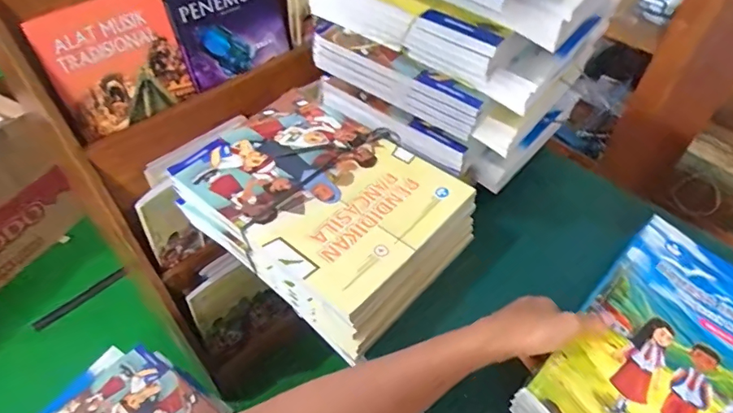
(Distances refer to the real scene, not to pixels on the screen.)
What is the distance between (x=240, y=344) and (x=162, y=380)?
11.21 inches

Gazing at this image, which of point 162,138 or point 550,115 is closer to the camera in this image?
point 550,115

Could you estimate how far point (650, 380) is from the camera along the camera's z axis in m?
0.43

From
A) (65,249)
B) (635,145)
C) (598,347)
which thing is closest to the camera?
(598,347)

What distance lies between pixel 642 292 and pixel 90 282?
137.6 cm

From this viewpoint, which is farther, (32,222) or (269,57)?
(32,222)

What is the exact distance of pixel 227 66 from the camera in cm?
92.9

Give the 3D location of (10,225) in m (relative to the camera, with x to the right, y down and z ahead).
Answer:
(-0.934, 0.050, 1.257)

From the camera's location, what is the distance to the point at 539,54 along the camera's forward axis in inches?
18.81

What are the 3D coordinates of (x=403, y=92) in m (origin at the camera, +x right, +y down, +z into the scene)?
(0.040, -0.125, 0.524)

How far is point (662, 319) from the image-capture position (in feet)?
1.54

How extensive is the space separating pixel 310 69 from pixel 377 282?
0.68 metres

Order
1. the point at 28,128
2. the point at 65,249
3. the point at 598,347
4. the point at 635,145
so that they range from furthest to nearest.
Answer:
1. the point at 65,249
2. the point at 28,128
3. the point at 635,145
4. the point at 598,347

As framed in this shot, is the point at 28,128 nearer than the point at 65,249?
Yes

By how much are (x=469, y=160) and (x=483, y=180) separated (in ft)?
0.12

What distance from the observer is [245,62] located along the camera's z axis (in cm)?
95.1

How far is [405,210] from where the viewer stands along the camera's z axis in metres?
0.52

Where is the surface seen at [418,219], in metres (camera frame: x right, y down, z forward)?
(0.056, 0.013, 0.510)

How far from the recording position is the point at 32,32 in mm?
677

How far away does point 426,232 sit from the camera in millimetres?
497

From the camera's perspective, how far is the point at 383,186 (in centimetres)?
54.2

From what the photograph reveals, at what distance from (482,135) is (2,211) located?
1268 millimetres

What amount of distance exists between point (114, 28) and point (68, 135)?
8.31 inches
